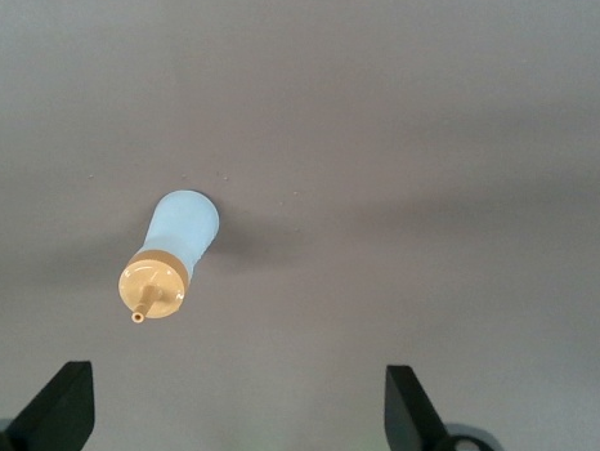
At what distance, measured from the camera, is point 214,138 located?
0.510 meters

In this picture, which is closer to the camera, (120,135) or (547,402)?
(120,135)

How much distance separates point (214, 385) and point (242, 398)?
0.040m

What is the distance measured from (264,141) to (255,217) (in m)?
0.085

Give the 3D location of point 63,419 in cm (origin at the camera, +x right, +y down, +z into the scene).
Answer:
(-6.2, 5.1, 12.9)

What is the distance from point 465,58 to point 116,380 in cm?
54.5

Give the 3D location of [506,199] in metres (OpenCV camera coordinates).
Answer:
(0.223, -0.029, 0.547)

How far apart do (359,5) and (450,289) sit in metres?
0.327

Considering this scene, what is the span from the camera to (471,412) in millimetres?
652

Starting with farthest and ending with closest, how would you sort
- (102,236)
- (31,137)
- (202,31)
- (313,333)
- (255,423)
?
(255,423) > (313,333) > (102,236) > (31,137) > (202,31)

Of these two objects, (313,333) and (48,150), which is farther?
(313,333)

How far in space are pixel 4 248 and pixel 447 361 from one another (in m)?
0.536

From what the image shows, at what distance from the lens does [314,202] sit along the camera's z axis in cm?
54.0

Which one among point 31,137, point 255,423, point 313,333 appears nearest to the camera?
point 31,137

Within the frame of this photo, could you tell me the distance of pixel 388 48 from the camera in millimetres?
484

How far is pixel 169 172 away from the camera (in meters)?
0.522

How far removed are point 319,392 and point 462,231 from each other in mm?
264

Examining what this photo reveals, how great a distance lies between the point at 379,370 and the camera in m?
0.624

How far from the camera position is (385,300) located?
23.14 inches

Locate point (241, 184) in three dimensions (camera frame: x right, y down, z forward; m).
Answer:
(-0.063, -0.044, 0.530)

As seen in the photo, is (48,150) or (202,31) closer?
(202,31)

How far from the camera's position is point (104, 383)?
619 millimetres

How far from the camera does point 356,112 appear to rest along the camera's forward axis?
19.93 inches
